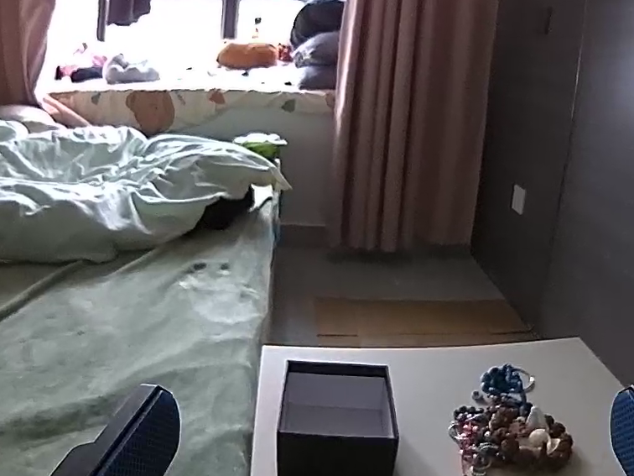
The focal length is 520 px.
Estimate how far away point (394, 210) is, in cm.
201.7
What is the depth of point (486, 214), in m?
2.066
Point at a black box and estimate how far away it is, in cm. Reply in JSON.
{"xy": [338, 412], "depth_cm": 46.1}
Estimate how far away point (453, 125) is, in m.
1.971
